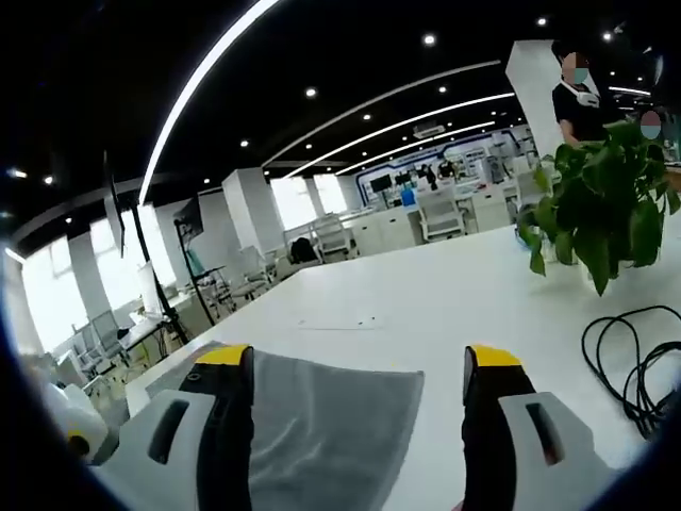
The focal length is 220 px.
Of the surface at [448, 83] and the surface at [216, 202], which has the smaller depth? Answer: The surface at [448, 83]
I want to know how far the surface at [380, 317] is from the surface at [448, 83]. Answer: 4.69 meters
how far behind the surface at [384, 94], depth-wise, is the surface at [432, 159]? Answer: 1.91 meters
